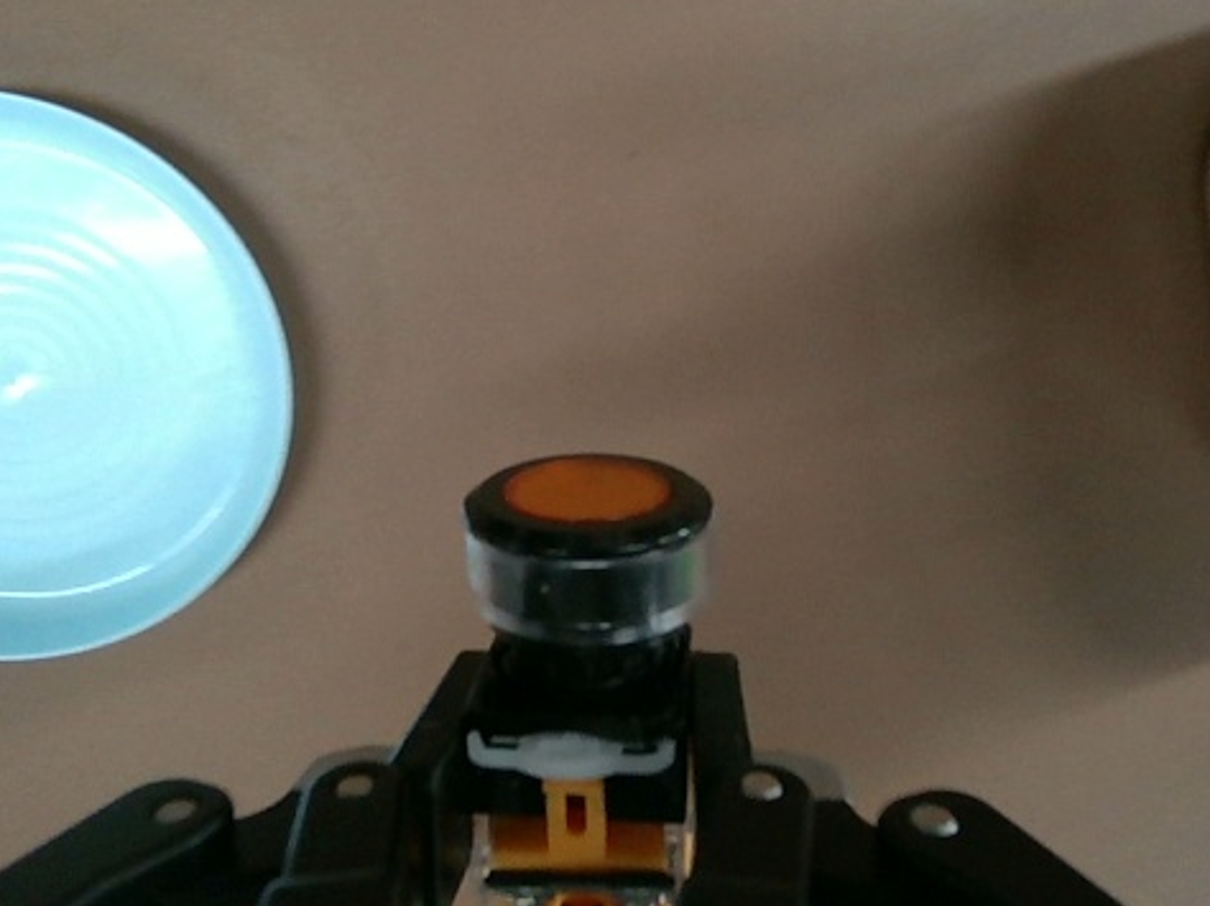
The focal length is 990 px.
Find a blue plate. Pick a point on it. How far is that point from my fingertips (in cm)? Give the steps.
Where the fingertips would meet: pixel (589, 742), depth ≈ 16.4 cm
Blue plate: pixel (62, 376), depth ≈ 32.7 cm
Ahead = object depth - fingertip depth = 32.7 - 16.4 = 16.3 cm
Right of the fingertips ≈ -18.6 cm
Down from the fingertips ≈ -6.0 cm
Straight-line distance = √(ahead² + right² + down²) = √(16.3² + (-18.6)² + (-6.0)²) = 25.4 cm
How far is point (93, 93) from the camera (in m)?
0.316
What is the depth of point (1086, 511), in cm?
40.0
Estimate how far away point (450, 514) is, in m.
0.362
